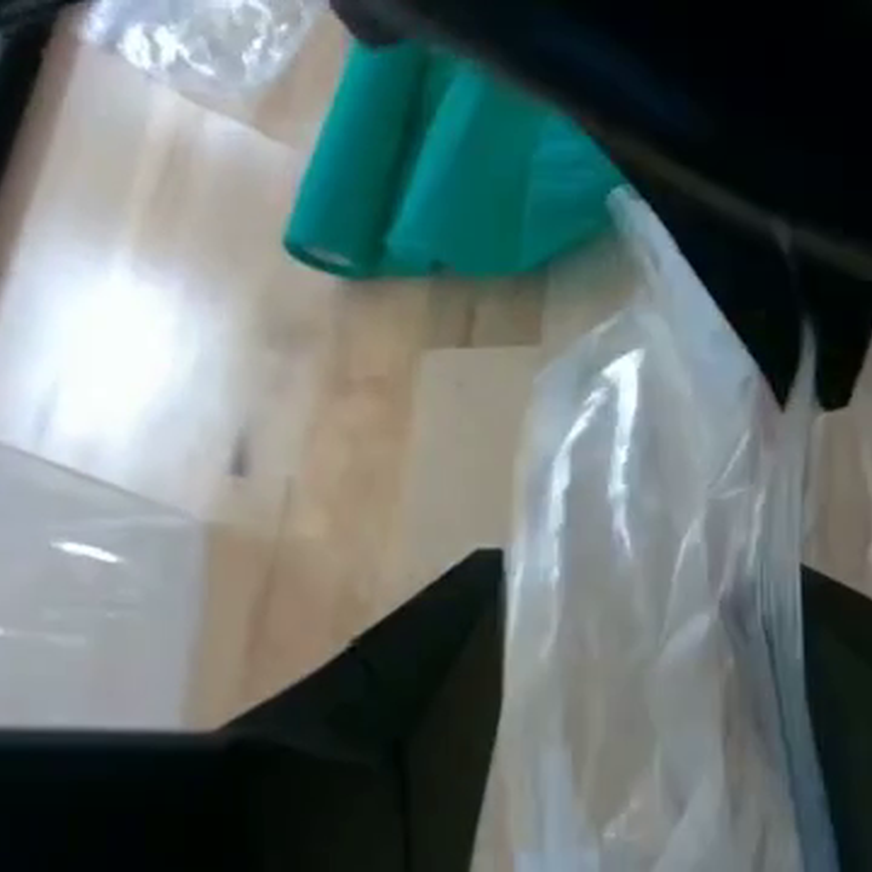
Prompt: Which way is the bag at column 655, row 776, left or right of the gripper jaws?
Response: right

Prompt: up or down, gripper frame, gripper line to the bag at column 655, row 776, how far
Roughly is fine.
Response: down 0.09 meters

Prompt: Approach-axis distance from fingertips to the bag at column 655, row 776, please. Roughly is fine.
Response: about 0.06 meters

